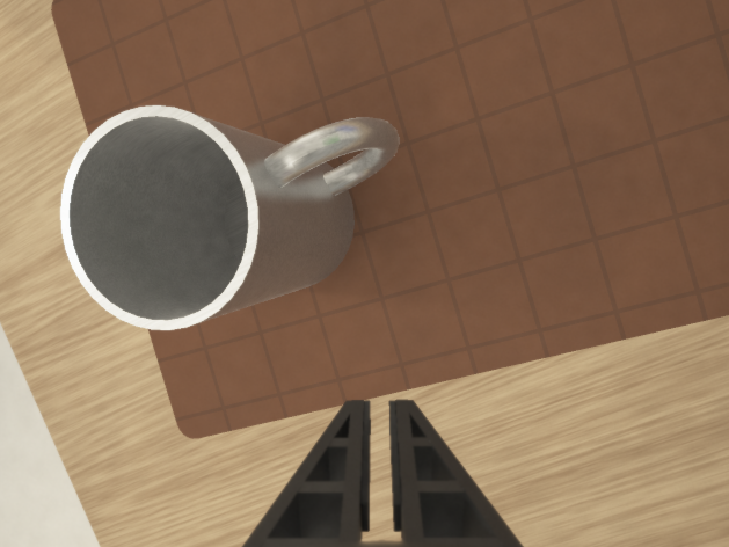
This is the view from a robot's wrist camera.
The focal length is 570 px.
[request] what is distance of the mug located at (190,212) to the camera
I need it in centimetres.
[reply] about 24.1 centimetres
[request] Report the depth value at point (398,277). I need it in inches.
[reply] about 10.1 inches
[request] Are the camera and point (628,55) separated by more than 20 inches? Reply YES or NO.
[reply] NO
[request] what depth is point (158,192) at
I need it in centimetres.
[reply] about 21.6 centimetres
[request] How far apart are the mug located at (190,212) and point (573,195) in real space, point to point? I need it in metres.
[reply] about 0.159 metres
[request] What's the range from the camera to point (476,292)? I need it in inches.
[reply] about 9.8 inches
